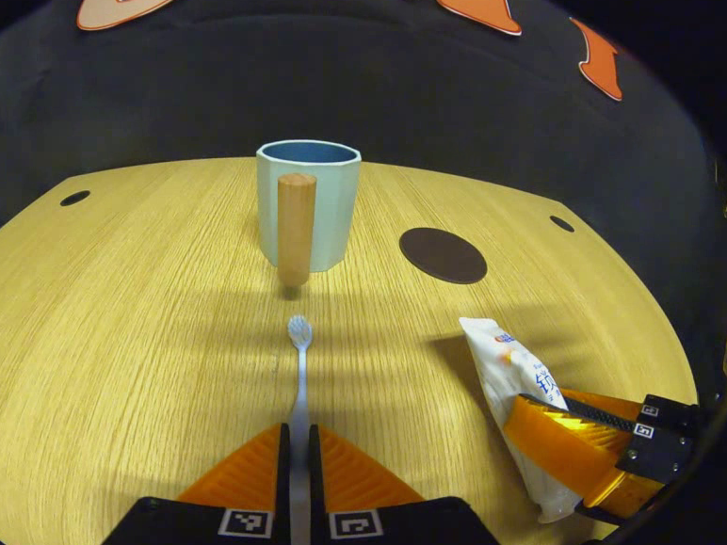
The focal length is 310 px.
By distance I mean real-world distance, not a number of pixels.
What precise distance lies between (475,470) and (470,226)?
12.00 inches

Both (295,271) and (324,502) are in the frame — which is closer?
(324,502)

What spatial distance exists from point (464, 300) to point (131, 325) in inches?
10.48

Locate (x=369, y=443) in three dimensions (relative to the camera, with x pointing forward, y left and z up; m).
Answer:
(0.141, -0.009, -0.105)

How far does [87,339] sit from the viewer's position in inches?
5.65

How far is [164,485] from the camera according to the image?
0.09 meters

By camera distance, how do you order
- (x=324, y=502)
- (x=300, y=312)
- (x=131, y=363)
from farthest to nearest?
(x=300, y=312)
(x=131, y=363)
(x=324, y=502)

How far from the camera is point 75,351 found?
0.13 meters

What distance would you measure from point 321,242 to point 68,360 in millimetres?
219

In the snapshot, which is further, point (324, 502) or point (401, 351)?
point (401, 351)

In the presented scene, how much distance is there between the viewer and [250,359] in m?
0.17

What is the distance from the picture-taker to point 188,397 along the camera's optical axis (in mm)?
137

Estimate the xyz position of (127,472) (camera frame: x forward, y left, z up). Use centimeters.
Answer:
(8.8, 11.9, -12.2)

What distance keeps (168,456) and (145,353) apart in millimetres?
81

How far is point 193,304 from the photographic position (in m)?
0.19

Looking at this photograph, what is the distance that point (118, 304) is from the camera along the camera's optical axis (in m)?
0.18

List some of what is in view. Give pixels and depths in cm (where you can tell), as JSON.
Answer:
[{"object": "toothbrush", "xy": [300, 332], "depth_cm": 18.9}, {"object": "pale cup", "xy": [309, 202]}, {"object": "desk", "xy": [66, 332], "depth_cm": 14.1}]

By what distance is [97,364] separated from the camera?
0.13m
